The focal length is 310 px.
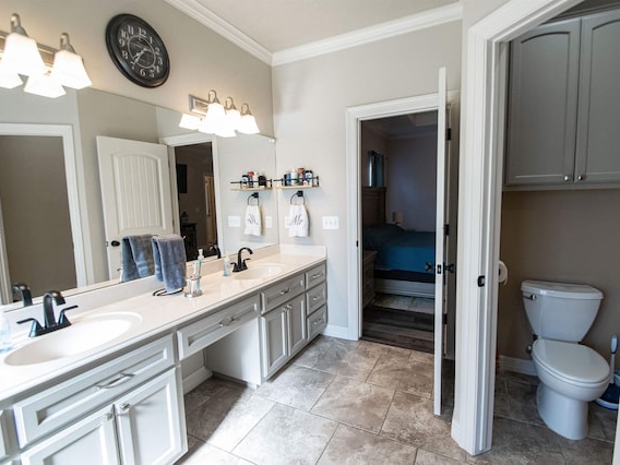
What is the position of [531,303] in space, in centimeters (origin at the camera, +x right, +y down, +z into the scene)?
(150, 48, 208)

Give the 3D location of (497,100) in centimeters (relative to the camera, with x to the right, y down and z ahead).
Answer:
(84, -59, 138)

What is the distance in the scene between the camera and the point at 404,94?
2.50m

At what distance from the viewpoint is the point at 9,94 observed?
1.42m

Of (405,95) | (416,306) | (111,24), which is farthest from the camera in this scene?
(416,306)

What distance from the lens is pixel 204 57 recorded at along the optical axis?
2316 mm

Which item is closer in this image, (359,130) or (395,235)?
(359,130)

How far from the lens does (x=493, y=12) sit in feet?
4.12

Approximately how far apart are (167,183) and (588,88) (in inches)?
104

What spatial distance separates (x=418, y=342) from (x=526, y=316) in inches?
37.6

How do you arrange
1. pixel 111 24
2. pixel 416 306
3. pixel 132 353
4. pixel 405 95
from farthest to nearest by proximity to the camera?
pixel 416 306 → pixel 405 95 → pixel 111 24 → pixel 132 353

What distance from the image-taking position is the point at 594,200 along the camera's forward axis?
200 centimetres

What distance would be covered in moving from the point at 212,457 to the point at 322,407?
697mm

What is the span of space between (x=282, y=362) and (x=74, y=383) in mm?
1460

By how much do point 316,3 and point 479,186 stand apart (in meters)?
1.71

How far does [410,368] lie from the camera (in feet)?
8.06

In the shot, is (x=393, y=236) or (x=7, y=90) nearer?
(x=7, y=90)

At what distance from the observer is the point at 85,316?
5.15 feet

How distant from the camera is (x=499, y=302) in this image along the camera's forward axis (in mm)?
2344

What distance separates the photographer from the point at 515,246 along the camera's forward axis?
224 centimetres

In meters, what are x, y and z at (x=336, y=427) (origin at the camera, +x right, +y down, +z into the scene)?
(0.16, 1.15, 1.85)

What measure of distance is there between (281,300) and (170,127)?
141 centimetres
